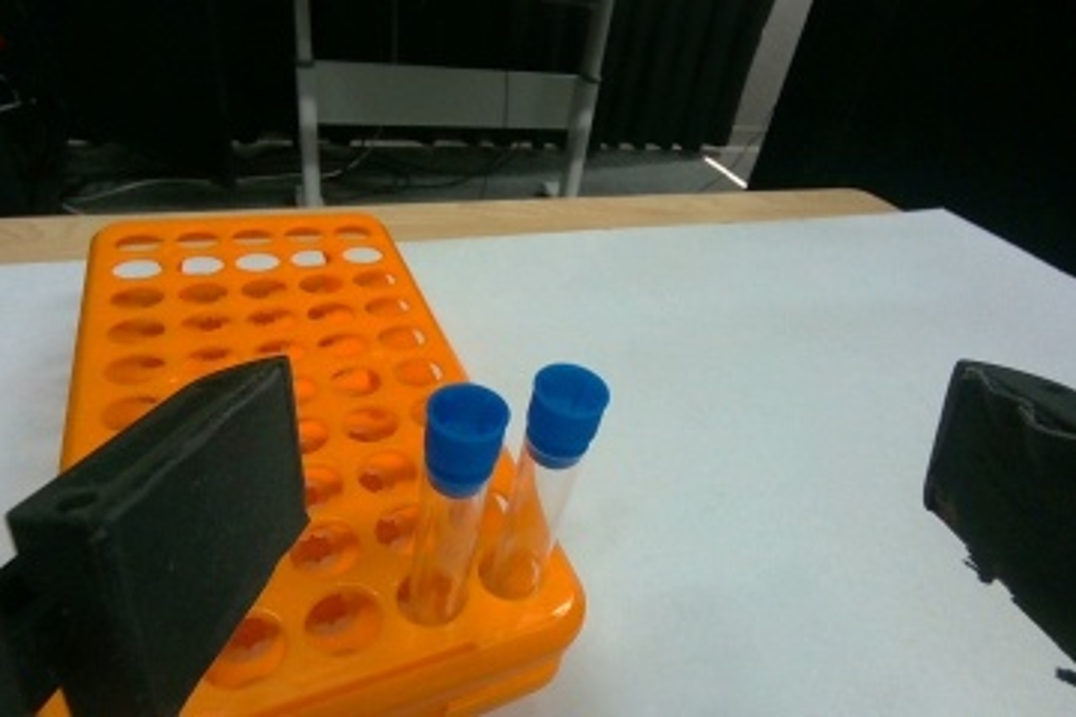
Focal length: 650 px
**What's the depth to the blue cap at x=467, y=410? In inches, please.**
~5.1 inches

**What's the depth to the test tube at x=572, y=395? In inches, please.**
~5.5 inches

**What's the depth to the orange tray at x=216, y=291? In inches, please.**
~10.3 inches

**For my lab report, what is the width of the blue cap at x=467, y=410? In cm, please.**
~1.4 centimeters

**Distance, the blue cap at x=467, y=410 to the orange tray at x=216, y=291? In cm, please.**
~18.3 centimeters

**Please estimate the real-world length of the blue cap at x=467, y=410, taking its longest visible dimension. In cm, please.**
~2.3 centimeters

